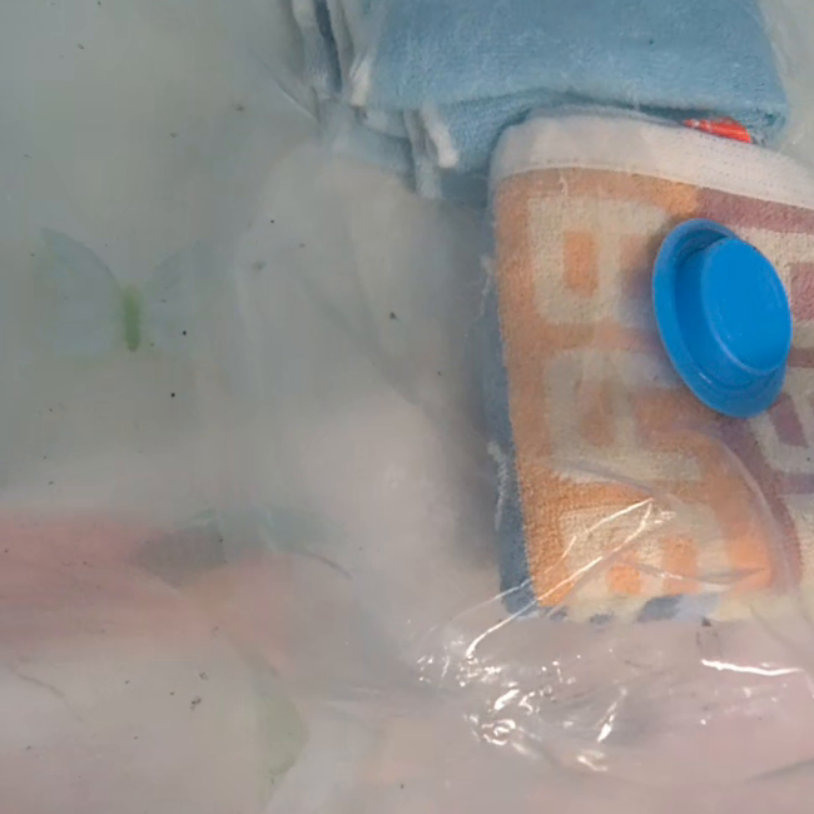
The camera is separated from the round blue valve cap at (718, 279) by 23 centimetres.
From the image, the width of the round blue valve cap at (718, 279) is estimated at 4 centimetres.
